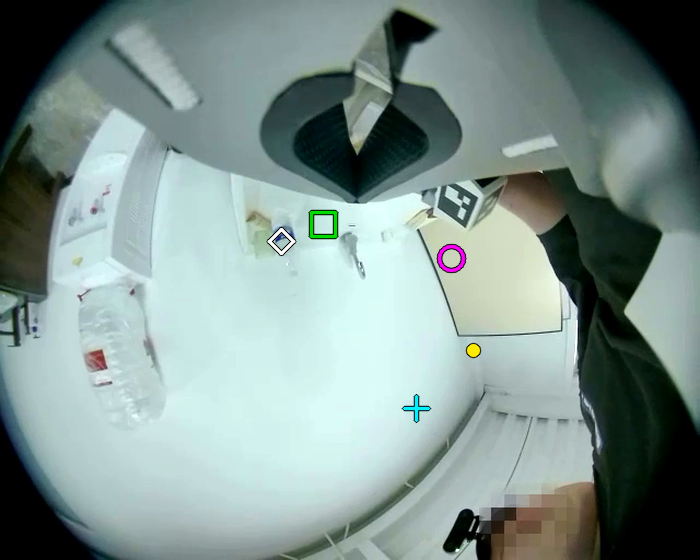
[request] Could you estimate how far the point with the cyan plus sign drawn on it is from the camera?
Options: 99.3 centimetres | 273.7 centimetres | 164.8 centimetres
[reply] 99.3 centimetres
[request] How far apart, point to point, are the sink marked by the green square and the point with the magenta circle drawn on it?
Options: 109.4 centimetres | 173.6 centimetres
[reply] 109.4 centimetres
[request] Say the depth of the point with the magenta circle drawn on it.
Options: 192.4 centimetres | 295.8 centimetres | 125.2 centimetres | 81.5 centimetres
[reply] 125.2 centimetres
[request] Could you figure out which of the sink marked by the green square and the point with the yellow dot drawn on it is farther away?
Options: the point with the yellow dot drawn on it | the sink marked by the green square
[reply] the point with the yellow dot drawn on it
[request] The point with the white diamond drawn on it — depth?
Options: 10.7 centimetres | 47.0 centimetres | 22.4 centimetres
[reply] 47.0 centimetres
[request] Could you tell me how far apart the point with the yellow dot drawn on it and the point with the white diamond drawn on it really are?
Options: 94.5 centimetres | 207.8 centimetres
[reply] 207.8 centimetres
